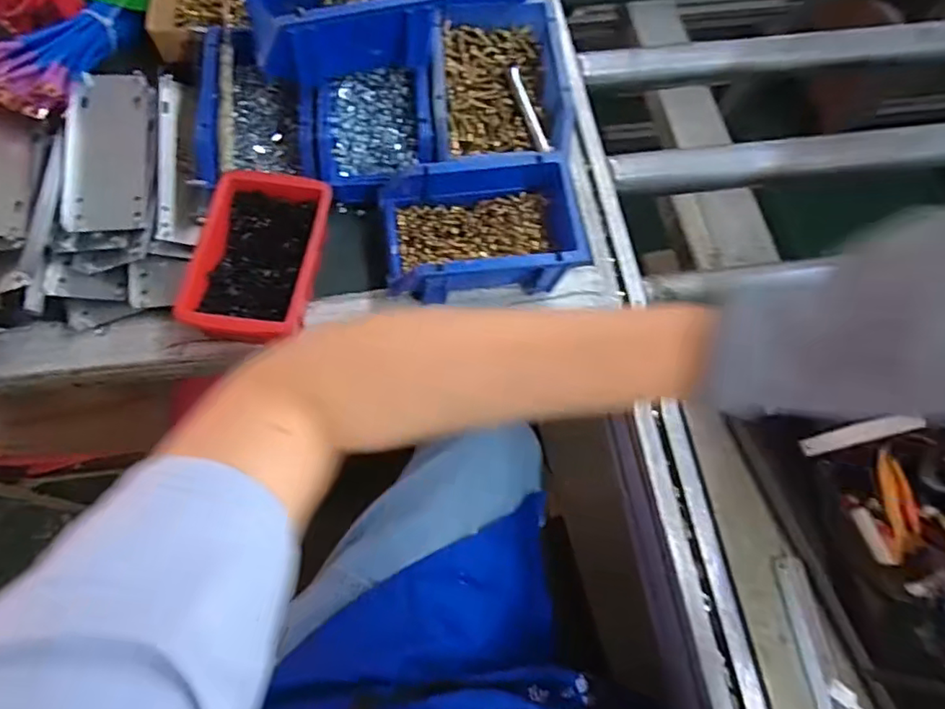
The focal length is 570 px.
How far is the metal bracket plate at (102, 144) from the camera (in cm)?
51.9
